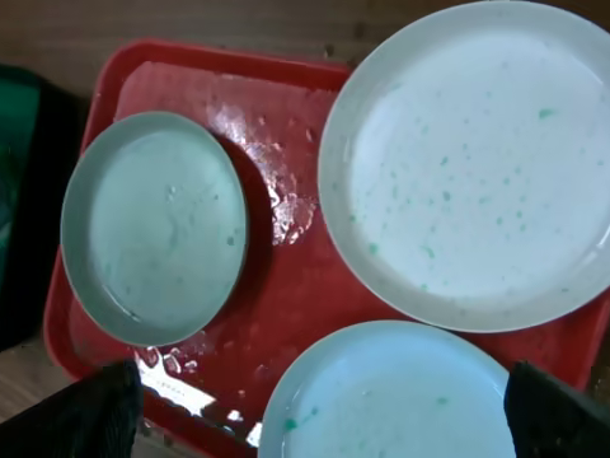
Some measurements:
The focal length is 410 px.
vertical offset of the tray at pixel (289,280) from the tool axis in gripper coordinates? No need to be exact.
down 4 in
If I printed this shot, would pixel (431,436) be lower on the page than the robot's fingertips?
yes
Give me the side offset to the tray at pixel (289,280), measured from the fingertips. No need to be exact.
left 1 in
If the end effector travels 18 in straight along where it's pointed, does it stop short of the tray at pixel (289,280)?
no
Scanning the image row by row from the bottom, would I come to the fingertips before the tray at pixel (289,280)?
yes
